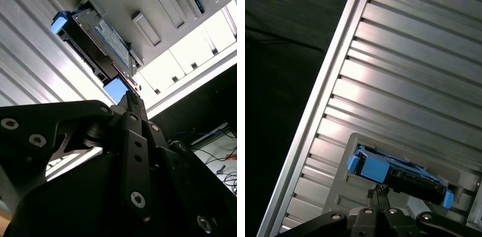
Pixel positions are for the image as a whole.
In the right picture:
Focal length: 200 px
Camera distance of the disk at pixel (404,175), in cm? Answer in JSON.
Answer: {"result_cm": 20.9}
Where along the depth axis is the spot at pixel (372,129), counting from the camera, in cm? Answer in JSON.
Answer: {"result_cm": 36.4}
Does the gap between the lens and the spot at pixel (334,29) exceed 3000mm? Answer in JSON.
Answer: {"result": false}
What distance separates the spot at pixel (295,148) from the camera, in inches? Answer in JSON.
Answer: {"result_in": 14.2}
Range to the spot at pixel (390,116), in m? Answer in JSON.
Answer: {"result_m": 0.365}
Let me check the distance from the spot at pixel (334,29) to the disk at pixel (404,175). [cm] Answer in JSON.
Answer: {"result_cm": 115.5}
